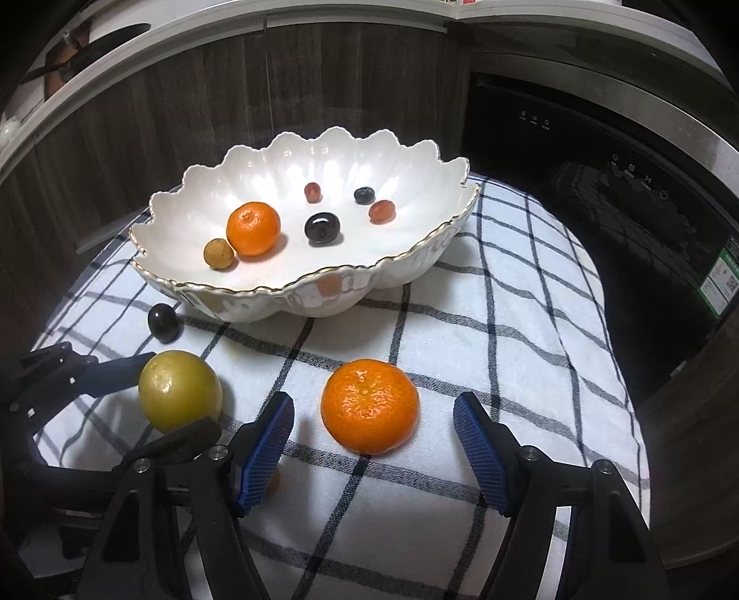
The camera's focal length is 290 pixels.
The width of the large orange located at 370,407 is 4.3 cm.
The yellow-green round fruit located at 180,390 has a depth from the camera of 10.7 cm.
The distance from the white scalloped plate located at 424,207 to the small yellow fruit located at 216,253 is 17.9 cm.
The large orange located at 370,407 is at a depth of 11.2 cm.
